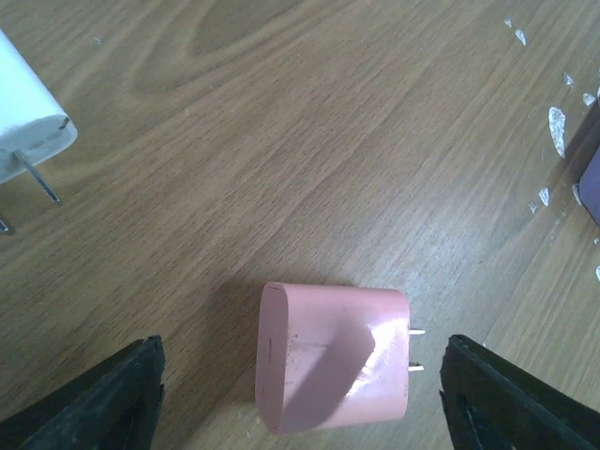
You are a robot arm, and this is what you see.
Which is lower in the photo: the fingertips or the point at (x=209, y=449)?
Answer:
the point at (x=209, y=449)
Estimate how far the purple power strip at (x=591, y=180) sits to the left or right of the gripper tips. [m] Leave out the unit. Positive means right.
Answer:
0.152
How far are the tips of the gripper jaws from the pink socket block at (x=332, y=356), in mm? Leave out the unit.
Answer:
13
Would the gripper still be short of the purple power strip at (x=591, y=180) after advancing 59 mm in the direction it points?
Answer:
yes
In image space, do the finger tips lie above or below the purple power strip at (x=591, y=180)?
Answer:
below
